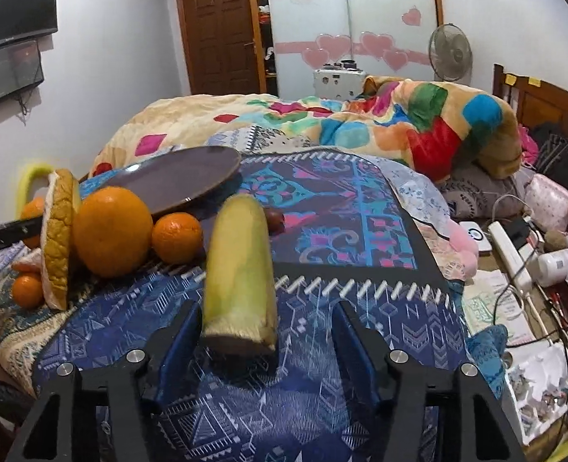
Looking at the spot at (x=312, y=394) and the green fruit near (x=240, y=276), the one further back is the green fruit near (x=240, y=276).
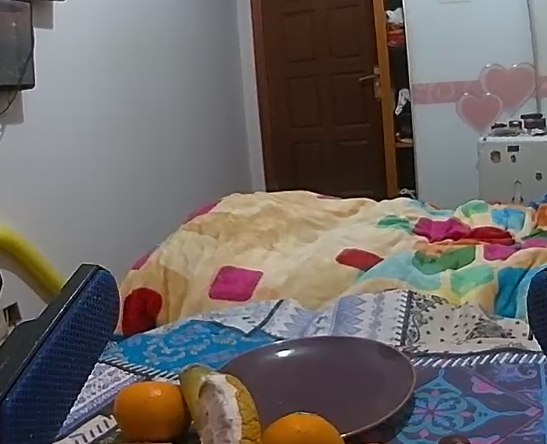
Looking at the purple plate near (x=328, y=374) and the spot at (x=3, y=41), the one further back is the spot at (x=3, y=41).
